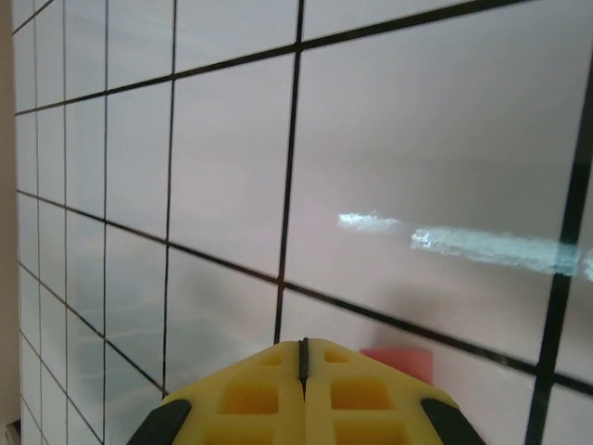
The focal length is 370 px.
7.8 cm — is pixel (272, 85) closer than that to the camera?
no
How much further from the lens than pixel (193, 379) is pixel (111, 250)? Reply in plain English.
My estimate is 7.2 cm.
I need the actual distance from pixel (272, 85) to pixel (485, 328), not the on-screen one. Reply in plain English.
About 12.5 cm, straight-line.
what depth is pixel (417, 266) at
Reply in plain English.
Approximately 12.1 cm.
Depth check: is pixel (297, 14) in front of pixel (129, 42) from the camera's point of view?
yes
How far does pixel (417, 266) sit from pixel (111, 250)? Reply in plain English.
Looks like 25.1 cm.
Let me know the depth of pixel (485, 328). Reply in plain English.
The camera is 10.8 cm from pixel (485, 328).
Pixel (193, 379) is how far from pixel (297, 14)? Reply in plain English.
Around 20.0 cm.
